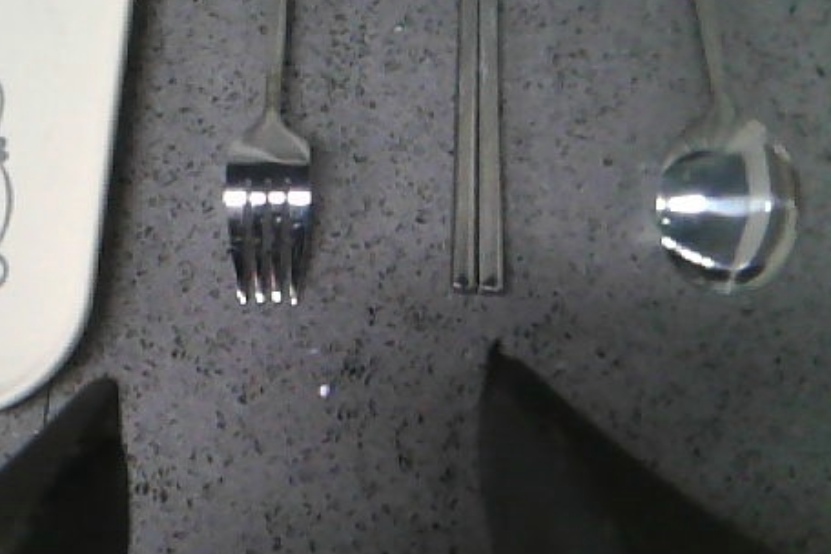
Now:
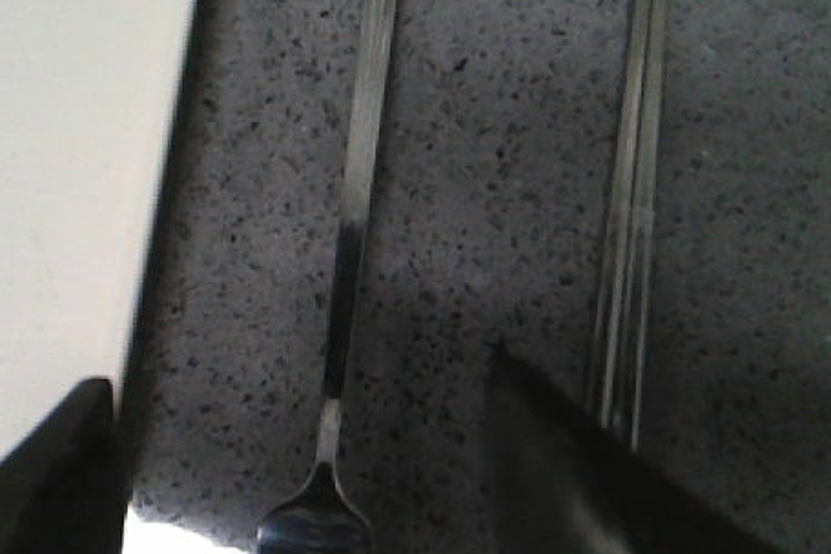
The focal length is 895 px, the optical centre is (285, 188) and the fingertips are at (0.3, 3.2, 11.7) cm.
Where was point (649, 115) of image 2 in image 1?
out of view
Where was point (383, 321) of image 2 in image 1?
[310, 37]
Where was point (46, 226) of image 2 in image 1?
[56, 4]
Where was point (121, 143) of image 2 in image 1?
out of view
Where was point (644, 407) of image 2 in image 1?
[504, 67]
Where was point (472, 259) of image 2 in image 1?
out of view
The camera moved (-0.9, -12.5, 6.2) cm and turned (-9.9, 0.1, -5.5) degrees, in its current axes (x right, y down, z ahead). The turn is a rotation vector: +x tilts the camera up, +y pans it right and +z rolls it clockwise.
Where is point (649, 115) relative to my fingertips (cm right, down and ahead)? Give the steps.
Match in image 1: out of view, so can't triangulate
Depth ≈ 21.1 cm
Right of the camera = (x − centre x) × depth ÷ focal length = (649 − 285) × 21.1 ÷ 895 = 8.6 cm
Down from the camera = (y − centre y) × depth ÷ focal length = (115 − 188) × 21.1 ÷ 895 = -1.7 cm
From the fingertips = (right, down, depth) − fingertips = (8.6, -1.7, 21.1) − (0.3, 3.2, 11.7) = (8.3, -4.9, 9.4) cm
If I closed now, would that point be between the fingertips? no
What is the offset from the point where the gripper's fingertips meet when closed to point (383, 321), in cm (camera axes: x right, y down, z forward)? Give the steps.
Match in image 1: (310, 37)
Lens distortion: small
Corrected for the turn = (310, 37) rotated by (9.9, -0.1, 5.5) degrees = (332, -125)
Disparity in y = -125 − 321 = -446 px
Pixels from centre = -125 − 188 = -313 px
Depth = (focal length × move down − pixels from centre × move ahead) ÷ disparity = (895 × (-12.5) − (-313) × 6.2) ÷ (-446) = (-11187.5 − (-1940.6)) ÷ (-446) = -9246.9 ÷ (-446) = 20.7 cm
Right of the camera = (x − centre x) × depth ÷ focal length = (383 − 285) × 20.7 ÷ 895 = 2.3 cm
Down from the camera = (y − centre y) × depth ÷ focal length = (321 − 188) × 20.7 ÷ 895 = 3.1 cm
From the fingertips = (right, down, depth) − fingertips = (2.3, 3.1, 20.7) − (0.3, 3.2, 11.7) = (2.0, -0.1, 9.0) cm
If I closed now, would that point be between the fingertips? no
